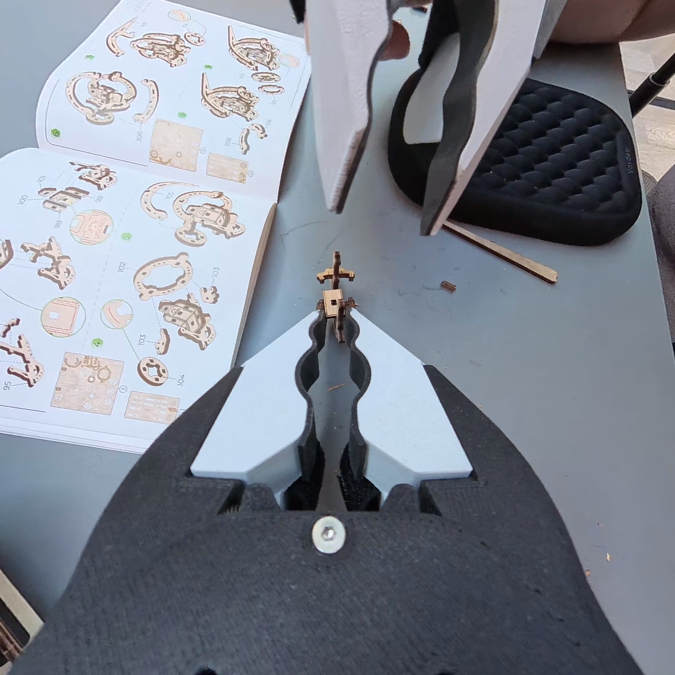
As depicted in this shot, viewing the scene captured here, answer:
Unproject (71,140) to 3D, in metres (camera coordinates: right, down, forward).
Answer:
(-0.157, -0.116, 0.167)

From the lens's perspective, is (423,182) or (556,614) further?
(423,182)

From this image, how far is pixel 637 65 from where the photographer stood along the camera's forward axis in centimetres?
144.2

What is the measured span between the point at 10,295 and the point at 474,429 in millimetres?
209

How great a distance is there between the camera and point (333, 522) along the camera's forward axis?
0.172 ft

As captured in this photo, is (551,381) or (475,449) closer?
(475,449)

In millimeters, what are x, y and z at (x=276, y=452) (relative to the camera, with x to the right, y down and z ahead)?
(-15, 28, 68)

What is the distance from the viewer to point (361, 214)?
187 millimetres

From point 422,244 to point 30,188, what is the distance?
0.219 meters

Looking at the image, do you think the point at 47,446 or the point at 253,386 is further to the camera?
the point at 47,446

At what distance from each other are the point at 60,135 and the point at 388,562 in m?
0.260

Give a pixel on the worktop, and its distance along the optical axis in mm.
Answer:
[511,365], 173 mm

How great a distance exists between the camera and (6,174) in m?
0.147

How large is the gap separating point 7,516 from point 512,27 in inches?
10.76

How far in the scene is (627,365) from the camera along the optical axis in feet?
0.600

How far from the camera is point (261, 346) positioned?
0.515ft

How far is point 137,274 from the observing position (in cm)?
14.5

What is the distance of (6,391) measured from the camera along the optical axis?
13.3cm
